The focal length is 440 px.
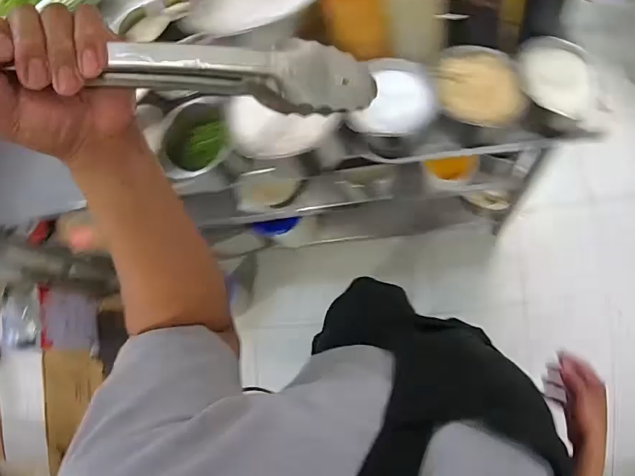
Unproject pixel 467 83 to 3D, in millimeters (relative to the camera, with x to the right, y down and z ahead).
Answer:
(189, -193, 511)

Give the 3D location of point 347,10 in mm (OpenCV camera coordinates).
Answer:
(37, -277, 489)

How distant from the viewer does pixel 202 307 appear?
363mm

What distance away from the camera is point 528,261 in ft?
4.221

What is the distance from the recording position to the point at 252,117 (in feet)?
1.780

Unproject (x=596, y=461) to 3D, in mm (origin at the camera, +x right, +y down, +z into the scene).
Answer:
(341, 276, 413)

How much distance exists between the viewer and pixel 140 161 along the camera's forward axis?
0.903 feet

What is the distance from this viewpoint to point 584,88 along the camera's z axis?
0.507 m

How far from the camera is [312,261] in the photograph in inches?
59.17

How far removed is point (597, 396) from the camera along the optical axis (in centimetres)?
46.5

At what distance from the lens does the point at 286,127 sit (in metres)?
0.532

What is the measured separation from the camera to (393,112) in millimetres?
551
